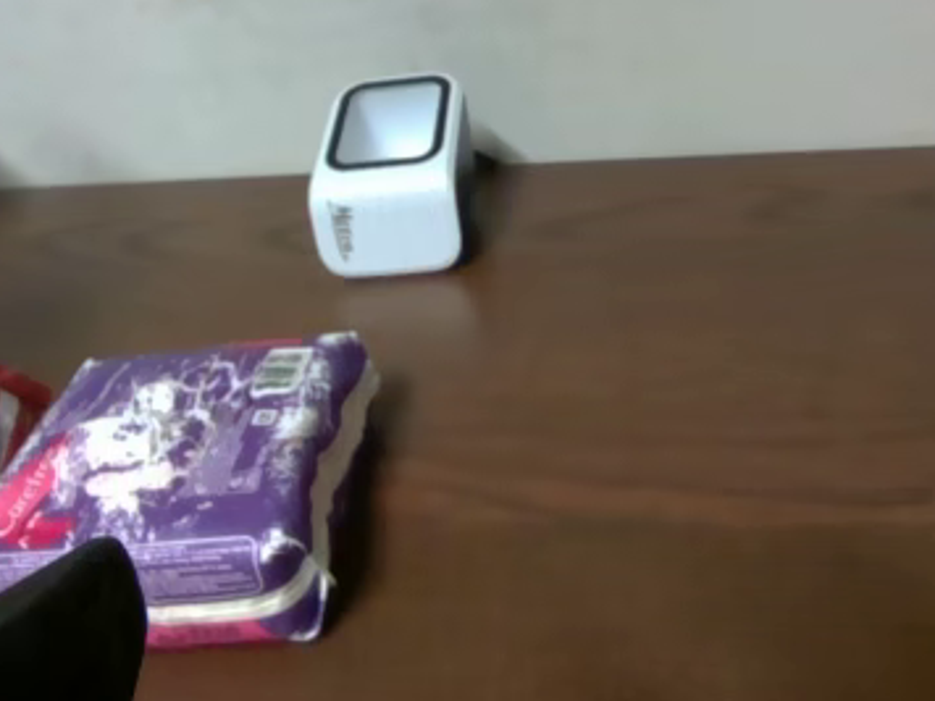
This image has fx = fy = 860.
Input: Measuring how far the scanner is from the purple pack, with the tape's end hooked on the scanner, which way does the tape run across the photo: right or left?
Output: left
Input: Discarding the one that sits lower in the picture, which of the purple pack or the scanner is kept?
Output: the scanner
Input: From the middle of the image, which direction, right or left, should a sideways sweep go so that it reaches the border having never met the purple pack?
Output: right
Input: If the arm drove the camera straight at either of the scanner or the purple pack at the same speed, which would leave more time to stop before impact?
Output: the scanner
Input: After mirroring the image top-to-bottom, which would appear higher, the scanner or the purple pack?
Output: the purple pack
